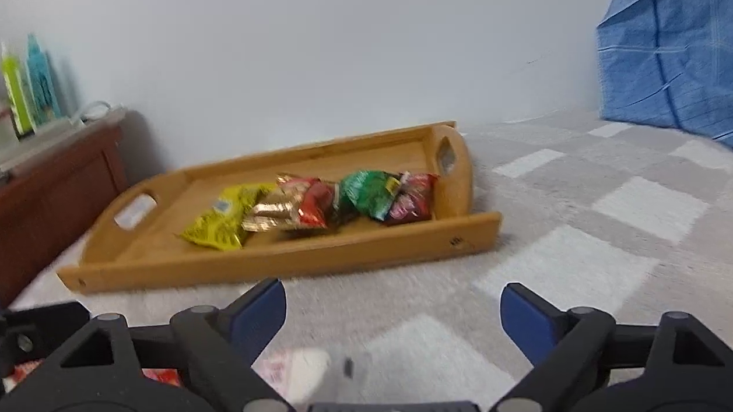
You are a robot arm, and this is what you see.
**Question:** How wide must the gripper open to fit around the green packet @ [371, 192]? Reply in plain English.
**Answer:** I'd put it at 4.2 centimetres.

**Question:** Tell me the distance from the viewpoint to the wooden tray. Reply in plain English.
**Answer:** I'd say 36.8 centimetres.

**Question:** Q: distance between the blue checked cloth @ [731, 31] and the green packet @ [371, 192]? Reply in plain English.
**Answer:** ~60.2 centimetres

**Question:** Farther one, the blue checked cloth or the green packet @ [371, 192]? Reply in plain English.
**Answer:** Looks like the blue checked cloth.

